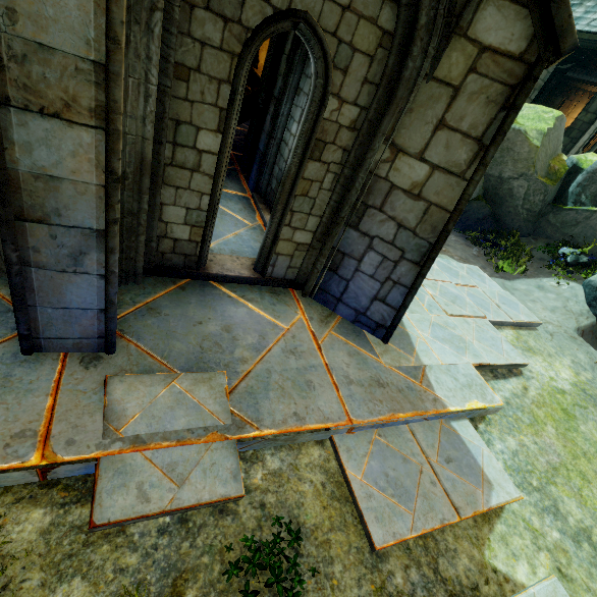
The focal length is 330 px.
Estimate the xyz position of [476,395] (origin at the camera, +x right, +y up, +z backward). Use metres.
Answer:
(2.55, -1.41, -4.68)

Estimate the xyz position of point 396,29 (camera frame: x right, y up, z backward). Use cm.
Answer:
(94, 257, -321)

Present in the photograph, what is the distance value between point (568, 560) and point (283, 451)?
3289 mm

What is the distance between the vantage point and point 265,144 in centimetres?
687

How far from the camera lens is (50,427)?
247cm

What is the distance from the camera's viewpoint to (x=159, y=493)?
2.43 m

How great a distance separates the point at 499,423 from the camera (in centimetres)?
473

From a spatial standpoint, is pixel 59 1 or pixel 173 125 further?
pixel 173 125

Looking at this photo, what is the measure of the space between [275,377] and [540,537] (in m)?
3.38

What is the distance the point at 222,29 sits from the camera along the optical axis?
2841mm

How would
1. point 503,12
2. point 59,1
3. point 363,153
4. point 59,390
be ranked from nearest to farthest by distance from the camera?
point 59,1
point 59,390
point 503,12
point 363,153

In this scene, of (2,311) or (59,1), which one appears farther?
(2,311)

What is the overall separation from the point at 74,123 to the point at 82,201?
501 millimetres

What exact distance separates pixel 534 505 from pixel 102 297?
5.22 meters

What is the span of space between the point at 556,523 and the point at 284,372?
142 inches

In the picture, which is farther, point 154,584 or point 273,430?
point 273,430

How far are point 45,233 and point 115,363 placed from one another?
130cm

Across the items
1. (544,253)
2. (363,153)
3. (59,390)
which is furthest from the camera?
(544,253)

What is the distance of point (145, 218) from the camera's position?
3475 mm

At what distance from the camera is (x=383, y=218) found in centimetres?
412

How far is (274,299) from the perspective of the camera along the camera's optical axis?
186 inches

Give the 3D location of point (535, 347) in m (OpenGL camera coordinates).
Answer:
(5.08, -1.07, -7.03)

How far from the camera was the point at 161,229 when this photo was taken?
3.84 m
